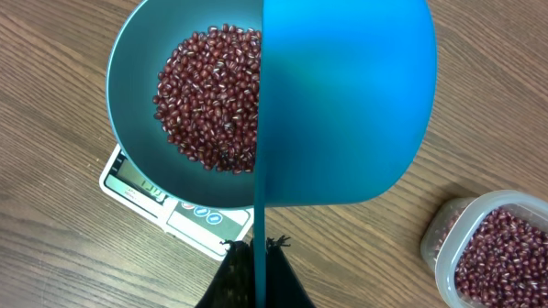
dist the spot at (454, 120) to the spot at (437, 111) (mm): 21
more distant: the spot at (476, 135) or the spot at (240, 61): spot at (476, 135)
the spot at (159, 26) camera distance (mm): 220
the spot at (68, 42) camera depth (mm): 292
